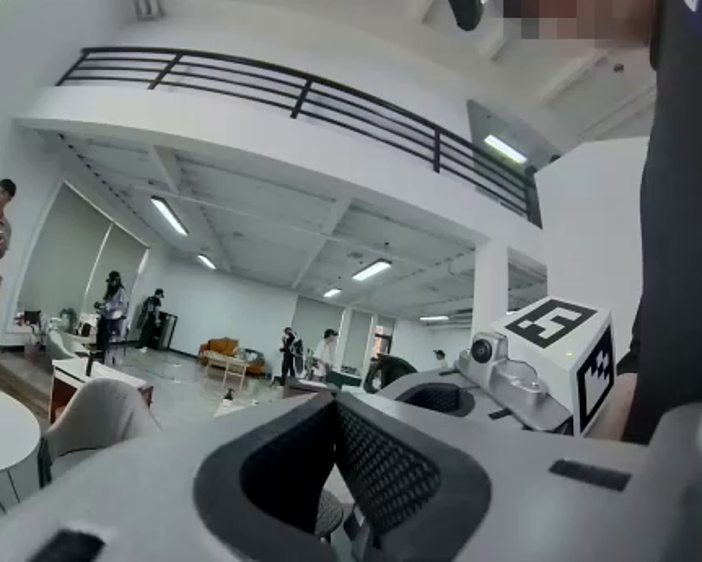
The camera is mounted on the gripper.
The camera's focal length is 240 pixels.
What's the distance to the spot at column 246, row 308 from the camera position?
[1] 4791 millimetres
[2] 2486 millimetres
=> [1]
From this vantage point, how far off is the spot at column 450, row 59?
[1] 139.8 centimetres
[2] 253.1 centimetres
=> [2]
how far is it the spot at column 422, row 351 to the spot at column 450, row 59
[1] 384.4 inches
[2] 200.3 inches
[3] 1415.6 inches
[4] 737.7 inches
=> [2]
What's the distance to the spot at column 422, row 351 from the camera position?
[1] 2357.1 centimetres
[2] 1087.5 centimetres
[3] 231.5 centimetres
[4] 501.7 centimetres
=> [4]
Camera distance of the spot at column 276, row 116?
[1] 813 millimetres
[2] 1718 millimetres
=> [2]
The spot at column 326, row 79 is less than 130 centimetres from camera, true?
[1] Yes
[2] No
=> [2]
